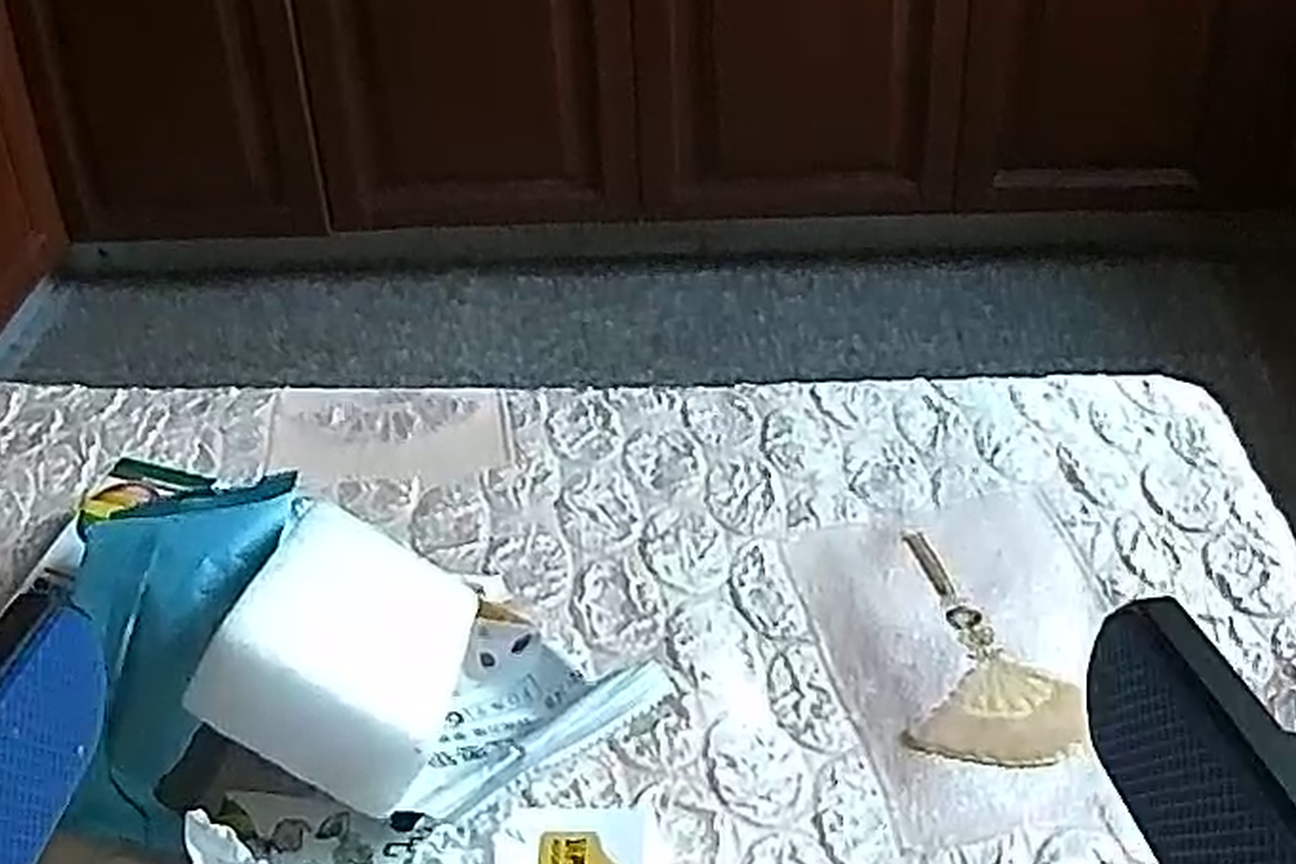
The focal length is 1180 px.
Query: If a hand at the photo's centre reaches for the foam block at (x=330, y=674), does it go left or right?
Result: Left
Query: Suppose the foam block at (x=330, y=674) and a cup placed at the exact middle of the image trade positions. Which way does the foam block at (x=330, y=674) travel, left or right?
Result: Right
